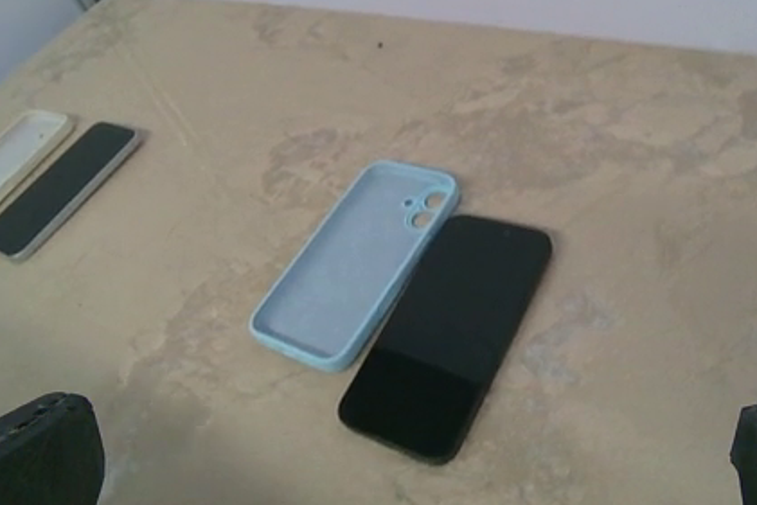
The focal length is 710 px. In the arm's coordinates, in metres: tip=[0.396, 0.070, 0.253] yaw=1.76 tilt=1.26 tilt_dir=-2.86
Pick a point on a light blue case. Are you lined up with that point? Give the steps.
Light blue case: at (326, 304)
Spot straight below the gripper: below the image
Offset right in the image: about -0.123 m
Offset up in the image: about 0.212 m
Image right, in the arm's axes = (cos(yaw), sin(yaw)) = (cos(1.76), sin(1.76)) = (-0.188, 0.982)
Image up, in the arm's axes = (-sin(yaw), cos(yaw)) = (-0.982, -0.188)
Move = offset right * image right + offset up * image up = -0.123 * (-0.188, 0.982) + 0.212 * (-0.982, -0.188) = (-0.185, -0.161) m
Goal = tip + move = (0.396, 0.070) + (-0.185, -0.161) = (0.211, -0.091) m
Distance to move = sqrt((-0.185)^2 + (-0.161)^2) = 0.245 m
Lined up (within 0.02 m)? 0.245 >= 0.02, so no
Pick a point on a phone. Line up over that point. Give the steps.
Phone: at (414, 398)
Spot straight below the gripper: below the image
Offset right in the image: about -0.066 m
Offset up in the image: about 0.140 m
Image right, in the arm's axes = (cos(yaw), sin(yaw)) = (cos(1.76), sin(1.76)) = (-0.188, 0.982)
Image up, in the arm's axes = (-sin(yaw), cos(yaw)) = (-0.982, -0.188)
Move = offset right * image right + offset up * image up = -0.066 * (-0.188, 0.982) + 0.140 * (-0.982, -0.188) = (-0.125, -0.091) m
Goal = tip + move = (0.396, 0.070) + (-0.125, -0.091) = (0.271, -0.021) m
Distance to move = sqrt((-0.125)^2 + (-0.091)^2) = 0.155 m
Lined up to begin with (within 0.02 m)? 0.155 >= 0.02, so no
